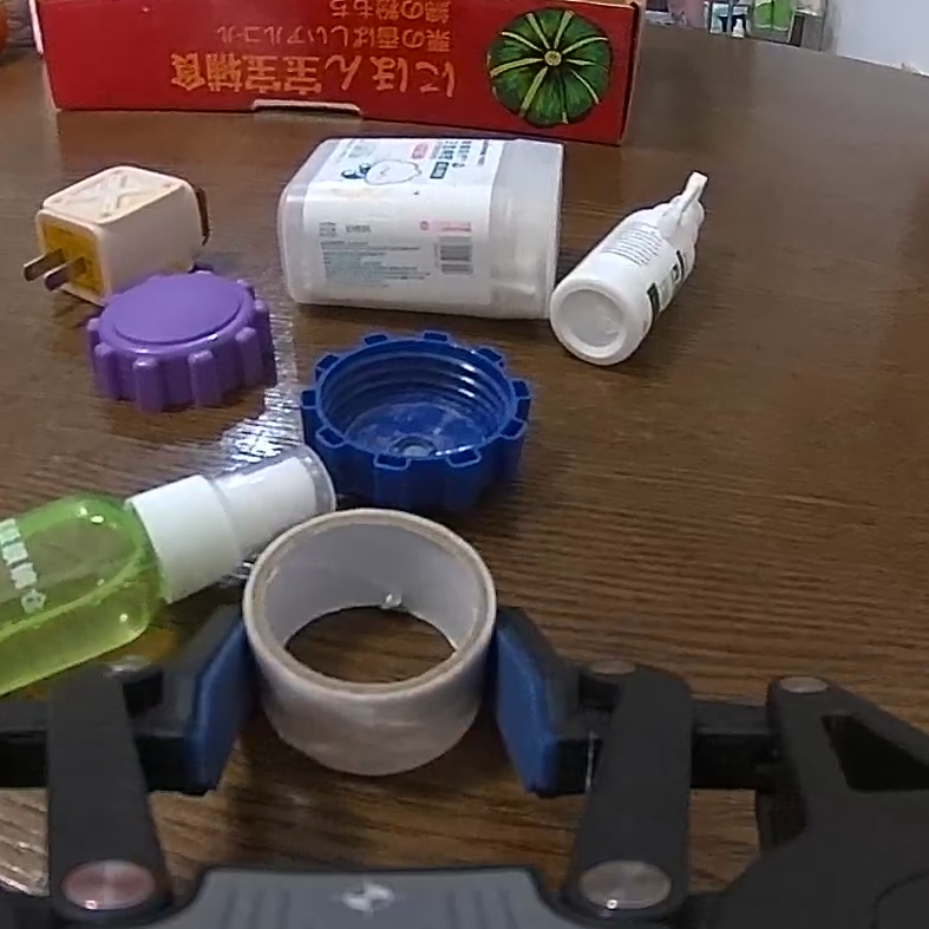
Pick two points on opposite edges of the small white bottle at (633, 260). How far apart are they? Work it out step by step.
Physical span ≈ 2.8 cm
Edges: (607, 234), (672, 299)
Span in pixels = √((672 − 607)² + (299 − 234)²) = 92 px
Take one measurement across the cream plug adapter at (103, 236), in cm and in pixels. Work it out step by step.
Physical span ≈ 6.5 cm
Edges: (24, 268), (200, 198)
Span in pixels = √((200 − 24)² + (268 − 198)²) = 189 px
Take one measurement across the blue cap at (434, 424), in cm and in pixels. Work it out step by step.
Physical span ≈ 5.2 cm
Edges: (301, 401), (524, 441)
Span in pixels = √((524 − 301)² + (441 − 401)²) = 227 px
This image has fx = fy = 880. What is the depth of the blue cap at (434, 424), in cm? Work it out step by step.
Distance from the camera = focal length × physical span ÷ span in pixels = 880 × 5.2 ÷ 227 = 20.2 cm
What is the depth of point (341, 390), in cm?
21.6
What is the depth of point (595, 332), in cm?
24.7
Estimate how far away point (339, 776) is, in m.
0.151
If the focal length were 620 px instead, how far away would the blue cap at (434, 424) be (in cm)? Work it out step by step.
Distance from the camera = focal length × physical span ÷ span in pixels = 620 × 5.2 ÷ 227 = 14.2 cm
